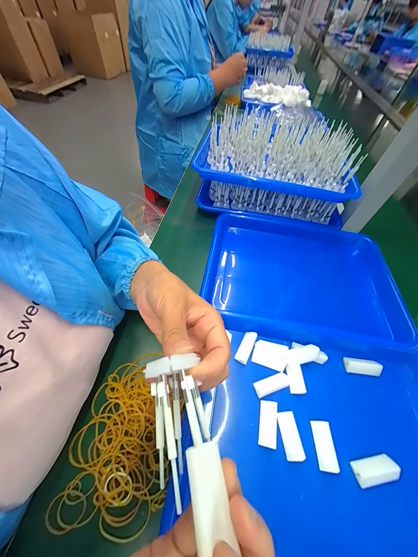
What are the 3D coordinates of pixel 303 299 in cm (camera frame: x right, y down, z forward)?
(20.8, 4.7, 44.5)

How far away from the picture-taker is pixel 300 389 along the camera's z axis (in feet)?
0.86

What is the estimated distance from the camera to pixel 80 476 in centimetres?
21.5

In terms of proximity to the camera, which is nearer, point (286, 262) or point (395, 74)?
point (286, 262)

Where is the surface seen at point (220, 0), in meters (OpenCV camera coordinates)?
(0.086, -2.109, 1.544)

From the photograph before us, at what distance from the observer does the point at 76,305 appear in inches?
7.71

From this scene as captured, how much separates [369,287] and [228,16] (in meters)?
2.38

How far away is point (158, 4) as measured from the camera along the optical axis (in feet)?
2.28

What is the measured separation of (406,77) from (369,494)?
2815mm

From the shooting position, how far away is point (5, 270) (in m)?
0.15

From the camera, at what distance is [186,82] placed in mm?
847

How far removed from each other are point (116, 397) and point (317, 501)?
243 mm

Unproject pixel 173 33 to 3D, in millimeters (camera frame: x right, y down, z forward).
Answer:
(-126, -885, 734)

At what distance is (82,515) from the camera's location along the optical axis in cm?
19.9

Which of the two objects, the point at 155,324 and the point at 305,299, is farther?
the point at 305,299

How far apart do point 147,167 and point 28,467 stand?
4.377 feet

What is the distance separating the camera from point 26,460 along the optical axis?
157mm

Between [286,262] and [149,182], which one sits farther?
[149,182]

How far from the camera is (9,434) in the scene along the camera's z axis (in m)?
0.15

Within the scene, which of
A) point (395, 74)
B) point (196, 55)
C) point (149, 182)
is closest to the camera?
point (196, 55)

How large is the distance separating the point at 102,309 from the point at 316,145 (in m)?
0.55

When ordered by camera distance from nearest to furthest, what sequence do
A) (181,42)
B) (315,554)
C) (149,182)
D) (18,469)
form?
1. (18,469)
2. (315,554)
3. (181,42)
4. (149,182)

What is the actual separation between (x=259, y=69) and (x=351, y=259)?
151.6 centimetres
